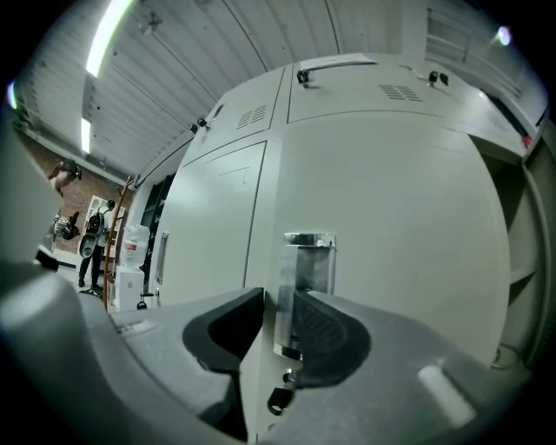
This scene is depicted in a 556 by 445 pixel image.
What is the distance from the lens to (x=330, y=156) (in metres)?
0.13

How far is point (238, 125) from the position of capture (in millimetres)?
239

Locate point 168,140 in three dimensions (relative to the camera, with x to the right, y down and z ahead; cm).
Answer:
(-202.3, -151.5, 174.7)

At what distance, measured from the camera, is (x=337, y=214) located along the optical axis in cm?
11.5

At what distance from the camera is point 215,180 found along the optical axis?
0.20 meters

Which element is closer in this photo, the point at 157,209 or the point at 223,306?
the point at 223,306

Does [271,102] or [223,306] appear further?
[271,102]

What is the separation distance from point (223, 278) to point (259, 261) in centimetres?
5.4

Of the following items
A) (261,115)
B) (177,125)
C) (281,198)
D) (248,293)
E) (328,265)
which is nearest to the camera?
(248,293)

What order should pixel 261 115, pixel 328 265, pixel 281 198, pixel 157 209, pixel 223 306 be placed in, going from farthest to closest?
pixel 157 209 > pixel 261 115 > pixel 281 198 > pixel 328 265 > pixel 223 306

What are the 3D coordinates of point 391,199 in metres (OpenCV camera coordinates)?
(0.103, -0.021, 0.098)

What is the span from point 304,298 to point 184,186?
312 mm

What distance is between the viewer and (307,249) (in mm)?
122

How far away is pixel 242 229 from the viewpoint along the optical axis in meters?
0.15

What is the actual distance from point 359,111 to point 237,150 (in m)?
0.20

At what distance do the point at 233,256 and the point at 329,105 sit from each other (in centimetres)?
26.4

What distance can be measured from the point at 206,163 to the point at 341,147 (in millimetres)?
249

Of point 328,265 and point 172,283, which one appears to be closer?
point 328,265

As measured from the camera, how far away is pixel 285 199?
140mm

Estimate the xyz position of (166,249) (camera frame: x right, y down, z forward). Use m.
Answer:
(-0.229, 0.053, 0.215)

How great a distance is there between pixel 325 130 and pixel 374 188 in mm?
102

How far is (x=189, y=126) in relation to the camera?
5.099 ft

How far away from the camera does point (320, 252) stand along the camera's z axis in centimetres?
11.8
